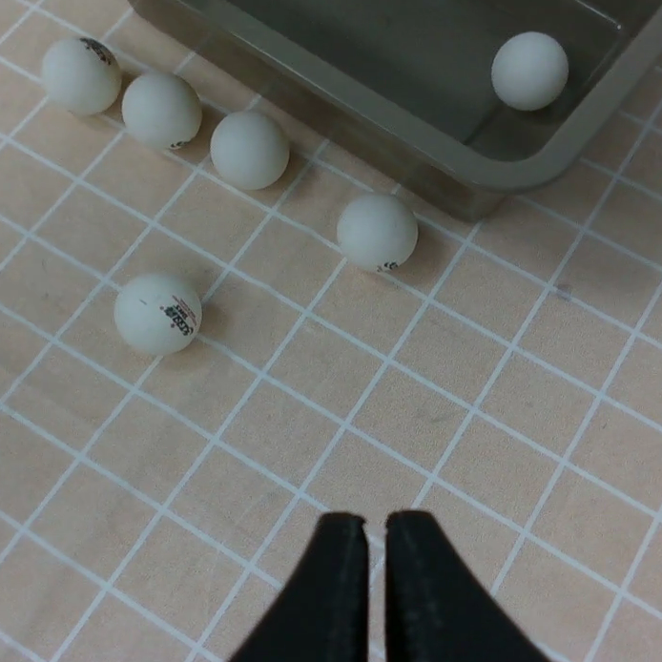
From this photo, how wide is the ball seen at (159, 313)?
39 millimetres.
